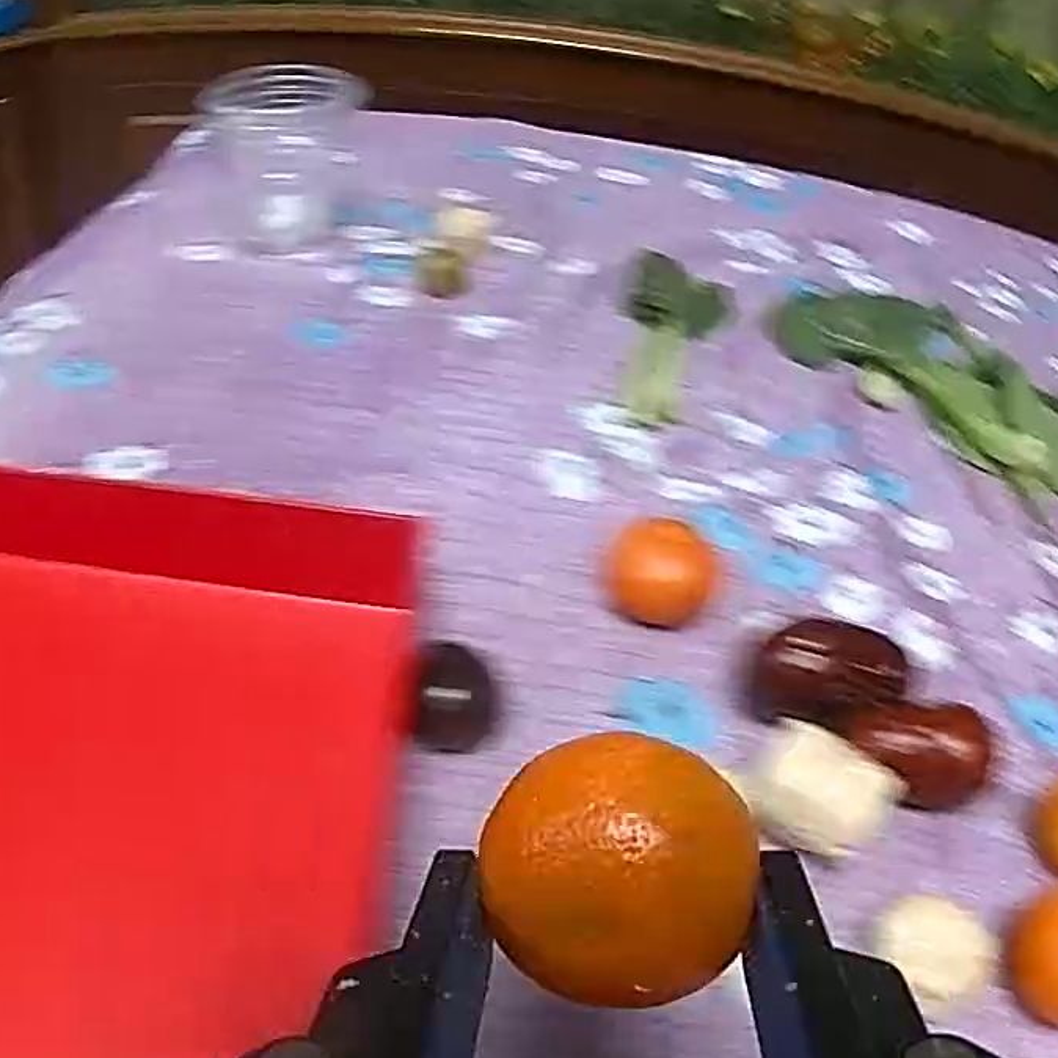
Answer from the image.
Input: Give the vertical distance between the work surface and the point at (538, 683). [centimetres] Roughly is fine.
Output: About 0 cm.
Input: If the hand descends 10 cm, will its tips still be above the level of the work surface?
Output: No.
